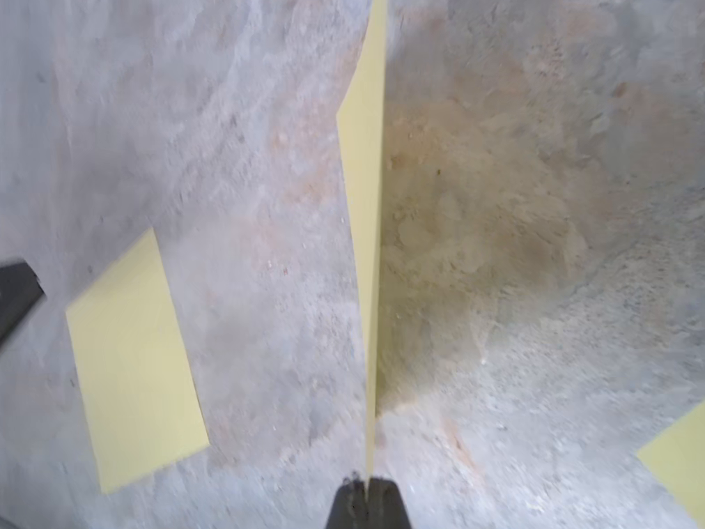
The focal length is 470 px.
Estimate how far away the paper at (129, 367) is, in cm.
33.9
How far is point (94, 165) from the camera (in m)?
0.390
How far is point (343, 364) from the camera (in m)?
0.240
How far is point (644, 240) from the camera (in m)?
0.166
